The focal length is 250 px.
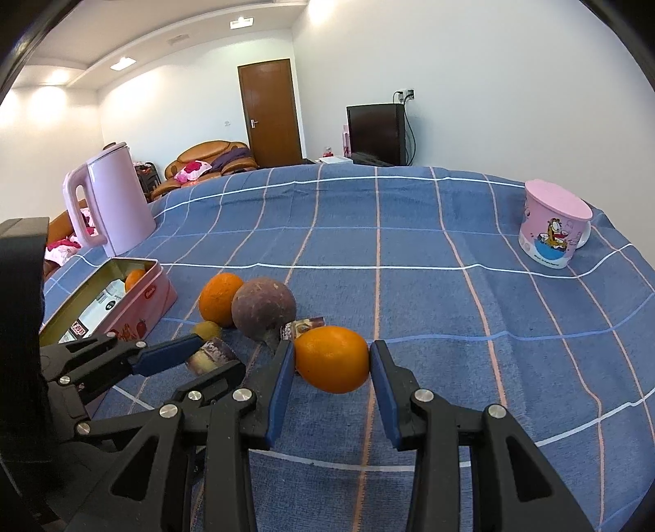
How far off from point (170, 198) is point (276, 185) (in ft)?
0.897

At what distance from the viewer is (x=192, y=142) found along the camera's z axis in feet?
10.358

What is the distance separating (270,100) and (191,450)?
452.6 cm

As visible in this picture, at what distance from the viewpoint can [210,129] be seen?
3168 millimetres

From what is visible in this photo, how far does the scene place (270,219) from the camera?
35.9 centimetres

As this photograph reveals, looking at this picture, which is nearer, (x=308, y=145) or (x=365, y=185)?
(x=365, y=185)

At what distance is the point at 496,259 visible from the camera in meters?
0.241

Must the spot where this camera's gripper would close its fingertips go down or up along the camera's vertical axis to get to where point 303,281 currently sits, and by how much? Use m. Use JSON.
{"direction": "up", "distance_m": 0.037}

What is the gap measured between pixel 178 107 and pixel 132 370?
176.79 inches

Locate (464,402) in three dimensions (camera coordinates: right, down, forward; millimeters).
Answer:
(83, 75, 127)

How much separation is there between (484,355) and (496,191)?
0.273m

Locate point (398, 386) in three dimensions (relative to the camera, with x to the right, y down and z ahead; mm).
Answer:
(24, 38, 82)

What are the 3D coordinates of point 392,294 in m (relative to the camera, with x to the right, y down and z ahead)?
(0.054, 0.011, 0.216)

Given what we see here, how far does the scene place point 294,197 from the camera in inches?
14.37

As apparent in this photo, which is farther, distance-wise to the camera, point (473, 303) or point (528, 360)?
point (473, 303)

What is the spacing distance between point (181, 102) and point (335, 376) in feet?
14.933

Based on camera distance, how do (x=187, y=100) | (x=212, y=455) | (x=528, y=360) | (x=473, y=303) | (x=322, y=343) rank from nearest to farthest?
(x=212, y=455)
(x=322, y=343)
(x=528, y=360)
(x=473, y=303)
(x=187, y=100)

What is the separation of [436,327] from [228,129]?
4.359 m

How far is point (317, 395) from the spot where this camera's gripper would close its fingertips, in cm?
4.1

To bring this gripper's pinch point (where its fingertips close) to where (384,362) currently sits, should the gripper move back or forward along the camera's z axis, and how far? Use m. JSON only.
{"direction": "back", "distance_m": 0.032}

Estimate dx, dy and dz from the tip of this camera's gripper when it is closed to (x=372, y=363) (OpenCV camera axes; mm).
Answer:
(18, 0, -23)

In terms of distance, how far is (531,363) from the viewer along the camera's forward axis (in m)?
0.136

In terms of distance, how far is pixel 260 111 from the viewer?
10.906ft

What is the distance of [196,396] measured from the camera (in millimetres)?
98

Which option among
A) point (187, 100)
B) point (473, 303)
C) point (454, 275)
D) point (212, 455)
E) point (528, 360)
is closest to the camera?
point (212, 455)

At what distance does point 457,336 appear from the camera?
167 millimetres

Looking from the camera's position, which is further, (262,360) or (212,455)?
(262,360)
